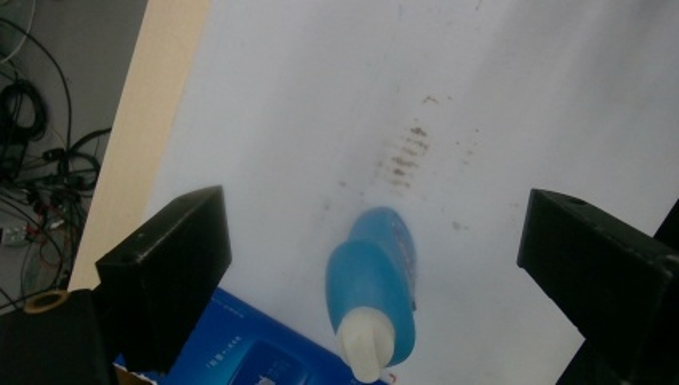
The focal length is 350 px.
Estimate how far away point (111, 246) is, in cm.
45.9
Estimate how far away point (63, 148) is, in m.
1.32
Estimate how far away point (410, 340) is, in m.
0.21
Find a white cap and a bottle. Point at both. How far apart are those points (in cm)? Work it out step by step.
White cap: at (365, 332), depth ≈ 18.7 cm
Bottle: at (370, 263), depth ≈ 22.2 cm
Gap across the image ≈ 3.0 cm
Depth gap = 22.2 − 18.7 = 3.5 cm
Distance = √(gap across the image² + depth gap²) = √(3.0² + 3.5²) = 4.6 cm
